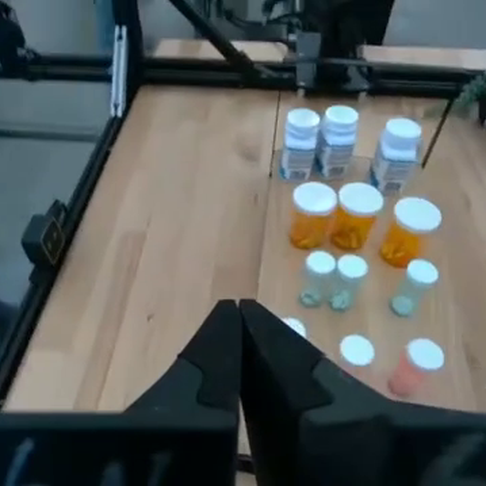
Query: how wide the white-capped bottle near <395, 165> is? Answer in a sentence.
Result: The white-capped bottle near <395, 165> has a width of 50 mm.
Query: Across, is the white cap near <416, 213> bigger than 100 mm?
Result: nope
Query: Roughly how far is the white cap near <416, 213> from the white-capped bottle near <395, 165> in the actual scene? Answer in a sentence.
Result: The distance of the white cap near <416, 213> from the white-capped bottle near <395, 165> is about 104 mm.
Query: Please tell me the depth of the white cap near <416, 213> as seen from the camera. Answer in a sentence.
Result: By my estimate, the white cap near <416, 213> is 436 mm from the camera.
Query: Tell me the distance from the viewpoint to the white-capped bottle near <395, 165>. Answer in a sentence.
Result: By my estimate, the white-capped bottle near <395, 165> is 519 mm from the camera.
